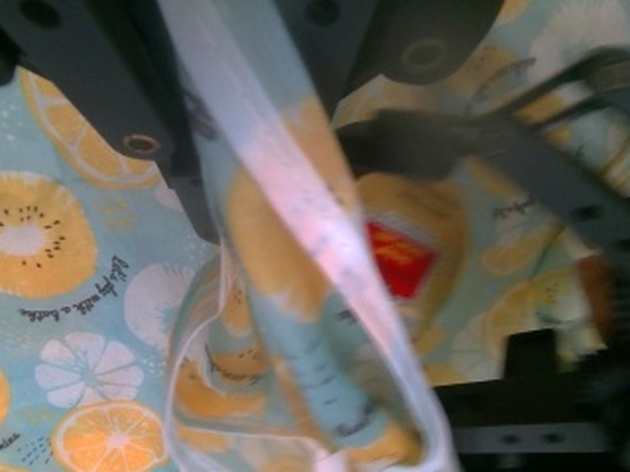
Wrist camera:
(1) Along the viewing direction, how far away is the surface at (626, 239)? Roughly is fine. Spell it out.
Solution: Ninety-nine millimetres
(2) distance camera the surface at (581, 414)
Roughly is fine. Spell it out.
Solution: One hundred fifteen millimetres
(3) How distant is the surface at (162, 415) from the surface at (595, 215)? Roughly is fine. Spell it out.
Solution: One hundred eighty-three millimetres
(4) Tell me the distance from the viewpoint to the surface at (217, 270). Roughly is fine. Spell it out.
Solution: One hundred sixty-five millimetres
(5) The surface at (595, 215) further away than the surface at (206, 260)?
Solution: No
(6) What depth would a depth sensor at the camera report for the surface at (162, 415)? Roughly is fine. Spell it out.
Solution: One hundred ninety-one millimetres
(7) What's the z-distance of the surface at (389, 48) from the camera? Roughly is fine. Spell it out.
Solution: Fifty-seven millimetres
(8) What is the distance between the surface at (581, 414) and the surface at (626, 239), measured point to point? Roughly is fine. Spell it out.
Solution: Forty-eight millimetres
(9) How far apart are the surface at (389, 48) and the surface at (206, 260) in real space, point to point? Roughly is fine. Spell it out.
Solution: One hundred thirty-one millimetres
